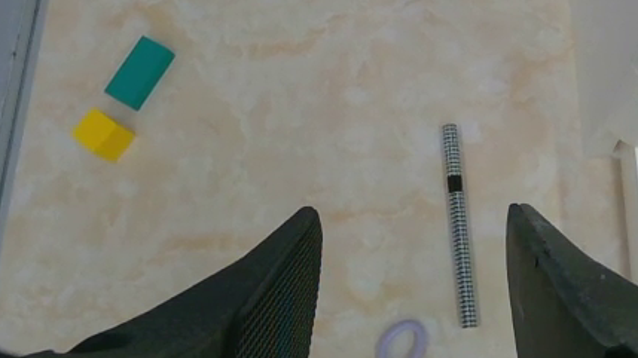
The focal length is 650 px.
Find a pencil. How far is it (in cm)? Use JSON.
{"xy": [457, 223], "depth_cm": 40.9}
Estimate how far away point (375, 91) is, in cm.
44.7
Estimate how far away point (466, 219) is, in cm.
41.1
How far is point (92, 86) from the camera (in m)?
0.48
